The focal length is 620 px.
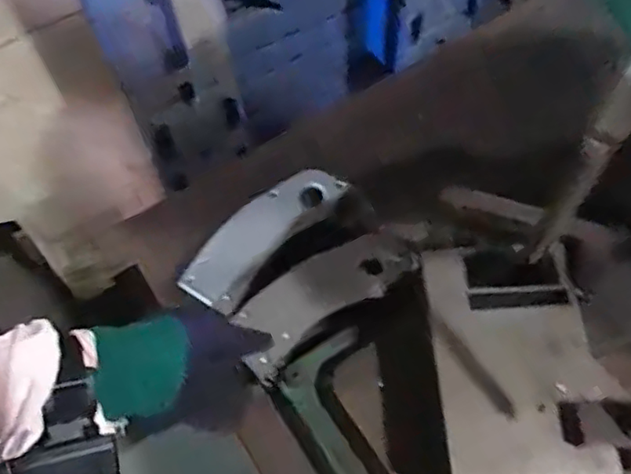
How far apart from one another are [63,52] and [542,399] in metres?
0.78

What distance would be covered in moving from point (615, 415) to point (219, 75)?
612mm

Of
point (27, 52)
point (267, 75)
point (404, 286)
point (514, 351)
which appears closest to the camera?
point (514, 351)

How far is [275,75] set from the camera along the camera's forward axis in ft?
3.43

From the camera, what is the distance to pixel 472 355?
483 mm

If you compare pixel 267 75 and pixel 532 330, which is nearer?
pixel 532 330

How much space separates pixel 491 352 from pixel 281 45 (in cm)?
69.3

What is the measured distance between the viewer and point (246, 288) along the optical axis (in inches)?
23.34

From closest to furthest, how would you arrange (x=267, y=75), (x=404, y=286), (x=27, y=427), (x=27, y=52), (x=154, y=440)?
(x=27, y=427) → (x=404, y=286) → (x=27, y=52) → (x=267, y=75) → (x=154, y=440)

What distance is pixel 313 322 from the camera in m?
0.57

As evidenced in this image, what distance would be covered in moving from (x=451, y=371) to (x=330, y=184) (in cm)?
21.9

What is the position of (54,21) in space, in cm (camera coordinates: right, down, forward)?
(-35.9, -29.6, 85.4)

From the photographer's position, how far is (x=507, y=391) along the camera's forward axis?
46.5 cm

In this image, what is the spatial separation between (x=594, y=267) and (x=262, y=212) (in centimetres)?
30.5

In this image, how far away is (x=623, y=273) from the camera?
1.749 feet

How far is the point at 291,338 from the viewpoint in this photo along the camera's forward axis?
56.6 centimetres

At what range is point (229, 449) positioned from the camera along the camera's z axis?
1.23 metres

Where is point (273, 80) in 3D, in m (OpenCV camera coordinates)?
(-0.071, -0.264, 1.048)

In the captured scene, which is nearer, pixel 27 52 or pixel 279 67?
pixel 27 52

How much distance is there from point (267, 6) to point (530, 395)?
28.01 inches

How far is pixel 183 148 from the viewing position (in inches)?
34.65

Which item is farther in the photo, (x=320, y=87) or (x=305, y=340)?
(x=320, y=87)

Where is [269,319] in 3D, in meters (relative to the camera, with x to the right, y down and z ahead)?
(-0.043, 0.075, 0.572)
